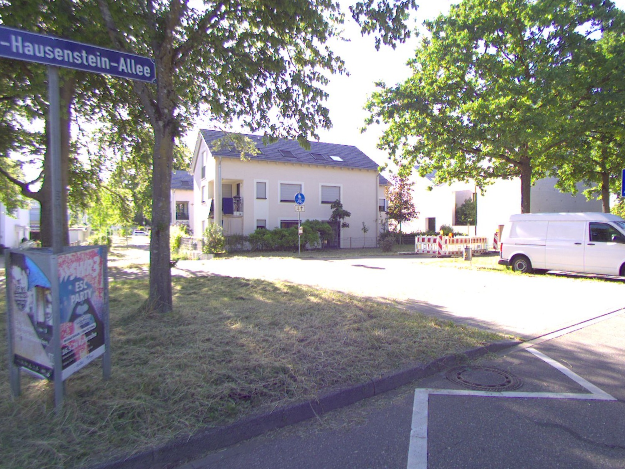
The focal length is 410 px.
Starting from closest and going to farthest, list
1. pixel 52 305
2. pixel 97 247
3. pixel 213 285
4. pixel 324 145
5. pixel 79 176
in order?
pixel 97 247 → pixel 52 305 → pixel 213 285 → pixel 79 176 → pixel 324 145

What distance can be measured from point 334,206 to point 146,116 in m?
29.9

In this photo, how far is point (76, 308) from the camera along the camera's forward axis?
669 cm

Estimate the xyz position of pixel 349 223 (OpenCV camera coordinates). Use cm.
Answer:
(307, -86, 3377)

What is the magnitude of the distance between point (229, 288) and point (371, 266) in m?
7.91

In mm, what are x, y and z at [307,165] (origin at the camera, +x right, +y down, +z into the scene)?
(-409, -5504, 34399)

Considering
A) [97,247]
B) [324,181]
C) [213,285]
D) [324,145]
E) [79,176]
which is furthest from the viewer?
[324,145]

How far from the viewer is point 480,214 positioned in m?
48.7

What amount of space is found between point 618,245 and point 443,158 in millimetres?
9252

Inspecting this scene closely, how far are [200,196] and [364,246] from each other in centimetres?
1480

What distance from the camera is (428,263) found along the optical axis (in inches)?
667

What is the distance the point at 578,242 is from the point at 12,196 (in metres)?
26.0

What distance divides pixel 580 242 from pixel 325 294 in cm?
912

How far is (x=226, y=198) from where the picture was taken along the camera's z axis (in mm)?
31613

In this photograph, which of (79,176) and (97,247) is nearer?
(97,247)

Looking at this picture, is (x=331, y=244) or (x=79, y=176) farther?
(x=331, y=244)

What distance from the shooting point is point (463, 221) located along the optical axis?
52.2m

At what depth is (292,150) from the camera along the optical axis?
3541 centimetres

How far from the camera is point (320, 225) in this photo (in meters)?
31.2

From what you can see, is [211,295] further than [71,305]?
Yes

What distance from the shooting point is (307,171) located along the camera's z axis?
1355 inches

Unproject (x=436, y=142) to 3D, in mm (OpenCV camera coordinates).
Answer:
(5649, -4057, 18580)

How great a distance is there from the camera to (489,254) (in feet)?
71.7
